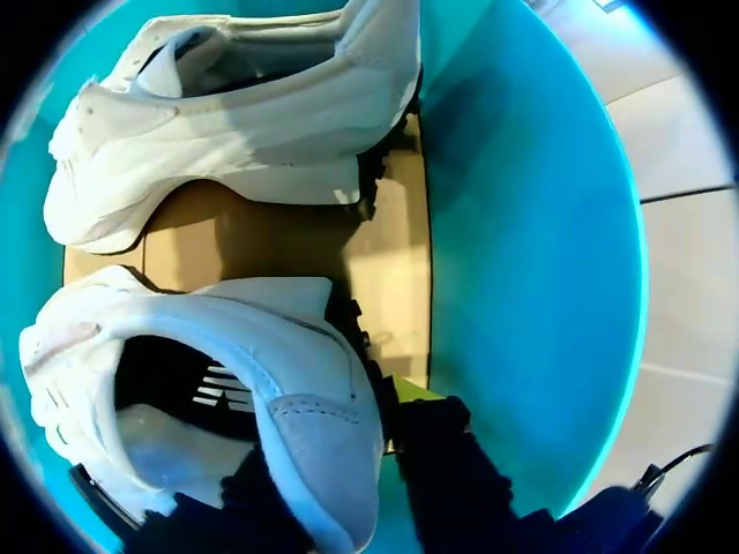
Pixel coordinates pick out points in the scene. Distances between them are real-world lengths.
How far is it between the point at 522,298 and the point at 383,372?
102 millimetres

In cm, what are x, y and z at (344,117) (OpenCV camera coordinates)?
(-0.9, -6.4, 7.8)

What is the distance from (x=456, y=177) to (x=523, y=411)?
12.7 centimetres

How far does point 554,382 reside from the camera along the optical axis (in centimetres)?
6.3

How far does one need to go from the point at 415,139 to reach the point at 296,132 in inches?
4.63

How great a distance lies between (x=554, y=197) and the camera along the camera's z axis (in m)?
0.06

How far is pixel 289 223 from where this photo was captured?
5.69 inches

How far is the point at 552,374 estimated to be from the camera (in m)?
0.07

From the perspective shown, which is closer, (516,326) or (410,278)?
(516,326)

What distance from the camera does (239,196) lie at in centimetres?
13.7

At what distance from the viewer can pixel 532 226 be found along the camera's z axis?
0.08 m

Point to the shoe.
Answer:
(230,335)

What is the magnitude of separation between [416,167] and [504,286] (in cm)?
11.1

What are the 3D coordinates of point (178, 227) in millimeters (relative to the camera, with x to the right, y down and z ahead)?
(-129, -37, 127)

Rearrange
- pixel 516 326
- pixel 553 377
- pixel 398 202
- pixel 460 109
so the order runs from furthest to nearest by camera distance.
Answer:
1. pixel 398 202
2. pixel 460 109
3. pixel 516 326
4. pixel 553 377

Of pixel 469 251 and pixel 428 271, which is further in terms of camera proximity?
pixel 428 271

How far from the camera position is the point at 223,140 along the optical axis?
68mm

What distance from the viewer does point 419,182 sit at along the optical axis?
163 millimetres
